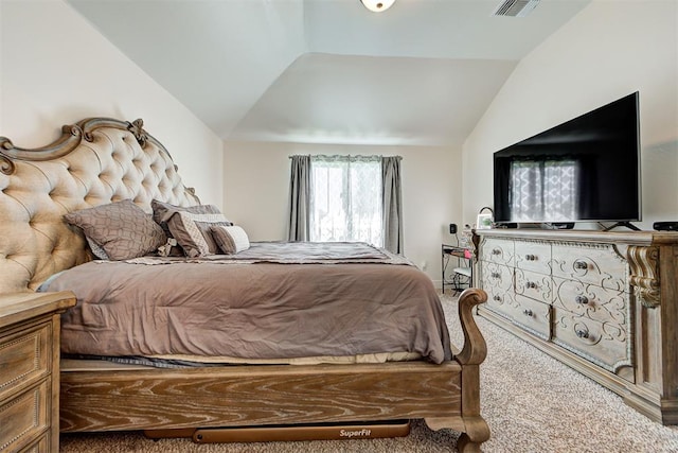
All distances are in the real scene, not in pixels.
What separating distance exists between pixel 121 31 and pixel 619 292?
11.0ft

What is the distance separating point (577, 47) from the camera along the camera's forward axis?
243 cm

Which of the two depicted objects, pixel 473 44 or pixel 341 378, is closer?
pixel 341 378

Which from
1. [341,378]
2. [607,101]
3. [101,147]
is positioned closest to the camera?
[341,378]

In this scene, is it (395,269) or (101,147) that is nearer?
(395,269)

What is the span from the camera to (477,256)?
3.01 meters

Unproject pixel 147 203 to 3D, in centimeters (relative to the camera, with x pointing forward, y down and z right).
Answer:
(210, -17, -139)

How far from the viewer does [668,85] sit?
5.88 ft

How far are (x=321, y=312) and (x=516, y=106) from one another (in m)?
3.32

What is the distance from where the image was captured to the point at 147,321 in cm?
112

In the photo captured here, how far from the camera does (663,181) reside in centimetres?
180

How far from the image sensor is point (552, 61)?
2.68 metres

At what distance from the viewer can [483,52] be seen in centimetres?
296

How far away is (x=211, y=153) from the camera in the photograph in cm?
365

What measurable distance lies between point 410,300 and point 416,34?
2627mm

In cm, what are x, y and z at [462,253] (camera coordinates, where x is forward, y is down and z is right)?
(358, 33, 153)

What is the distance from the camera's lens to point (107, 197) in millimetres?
1695

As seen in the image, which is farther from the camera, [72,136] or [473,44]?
[473,44]

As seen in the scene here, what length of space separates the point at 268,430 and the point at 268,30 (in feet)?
9.12

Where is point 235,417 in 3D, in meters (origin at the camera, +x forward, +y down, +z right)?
(1.14, 0.76, -0.41)

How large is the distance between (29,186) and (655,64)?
357 cm

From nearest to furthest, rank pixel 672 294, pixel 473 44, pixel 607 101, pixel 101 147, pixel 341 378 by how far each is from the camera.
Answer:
pixel 341 378
pixel 672 294
pixel 101 147
pixel 607 101
pixel 473 44

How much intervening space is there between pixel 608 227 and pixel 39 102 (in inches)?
139
